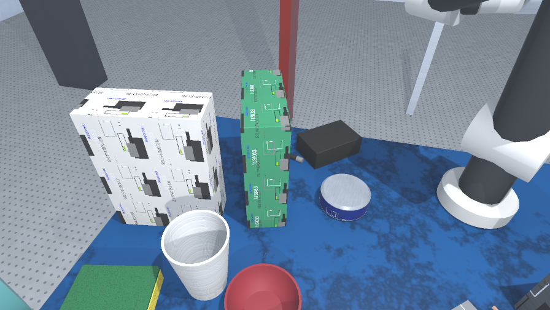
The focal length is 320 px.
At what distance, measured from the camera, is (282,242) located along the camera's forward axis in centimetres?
50.4

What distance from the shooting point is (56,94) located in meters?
2.243

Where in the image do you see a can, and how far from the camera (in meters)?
[344,197], 0.530 meters

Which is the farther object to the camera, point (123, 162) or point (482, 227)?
point (482, 227)

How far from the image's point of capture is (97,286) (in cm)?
41.3

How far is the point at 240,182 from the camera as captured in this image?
603 millimetres

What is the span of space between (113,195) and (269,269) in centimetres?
25.8

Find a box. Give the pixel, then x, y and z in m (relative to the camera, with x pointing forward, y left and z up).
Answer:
(328, 143), at (0.628, -0.105, 0.022)

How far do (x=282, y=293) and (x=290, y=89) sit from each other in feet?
4.709

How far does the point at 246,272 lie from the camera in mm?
431

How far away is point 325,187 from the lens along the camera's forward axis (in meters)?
0.546

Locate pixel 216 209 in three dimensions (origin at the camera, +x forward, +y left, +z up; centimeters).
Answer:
(49.6, 9.0, -8.5)

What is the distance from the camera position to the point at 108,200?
150.4 centimetres

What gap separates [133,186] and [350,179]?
35.3cm

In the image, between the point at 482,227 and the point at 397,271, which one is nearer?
the point at 397,271

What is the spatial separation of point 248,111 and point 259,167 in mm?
78

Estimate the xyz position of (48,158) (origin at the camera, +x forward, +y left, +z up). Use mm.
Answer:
(1724, 1228, -22)

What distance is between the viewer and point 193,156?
41.9 centimetres

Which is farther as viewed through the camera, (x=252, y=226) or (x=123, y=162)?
(x=252, y=226)
